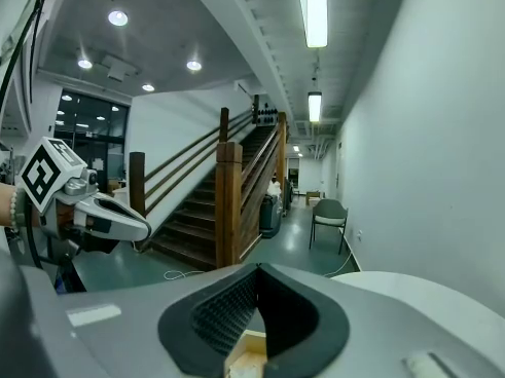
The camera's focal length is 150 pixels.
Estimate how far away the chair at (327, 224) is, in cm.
204.7
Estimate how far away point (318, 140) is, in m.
3.923
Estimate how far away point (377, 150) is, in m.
1.197
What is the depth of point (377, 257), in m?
1.021
